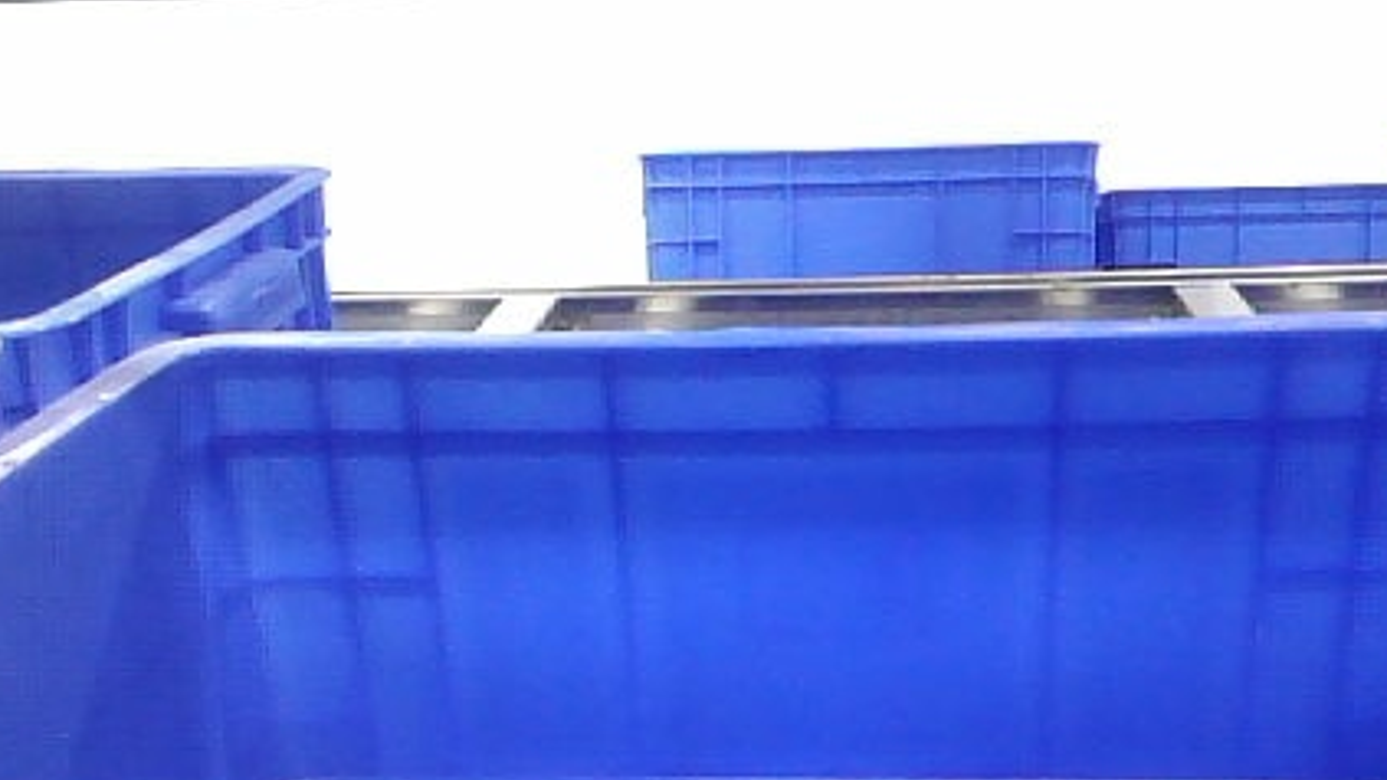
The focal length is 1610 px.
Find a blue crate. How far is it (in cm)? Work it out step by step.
Position in the image: (982, 208)
Opposite edges: (648, 218), (1094, 205)
Apparent span = √((1094 - 648)² + (218 - 205)²) = 446 px
Actual span ≈ 42.2 cm
Depth = focal length × actual span / apparent span = 1610 × 42.2 / 446 = 152.3 cm
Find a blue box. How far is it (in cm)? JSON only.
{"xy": [1155, 227], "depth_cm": 184.2}
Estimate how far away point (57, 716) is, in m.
0.427
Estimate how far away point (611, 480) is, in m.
0.517
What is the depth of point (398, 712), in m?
0.558
